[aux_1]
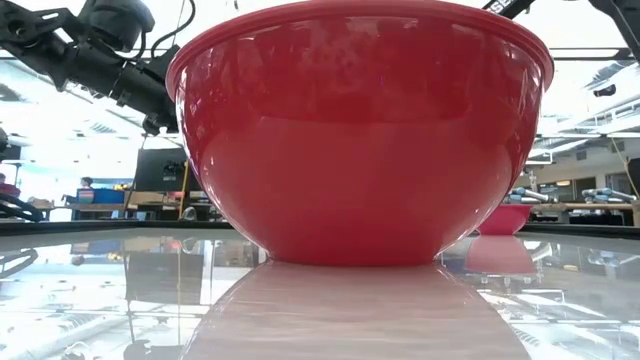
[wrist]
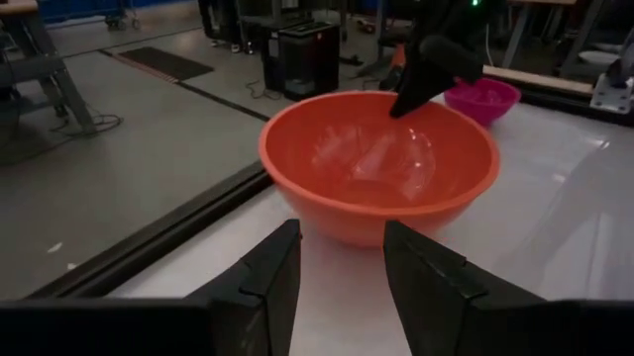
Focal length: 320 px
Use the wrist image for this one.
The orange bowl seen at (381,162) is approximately 19 cm in width.
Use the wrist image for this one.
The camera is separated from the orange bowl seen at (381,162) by 39 cm.
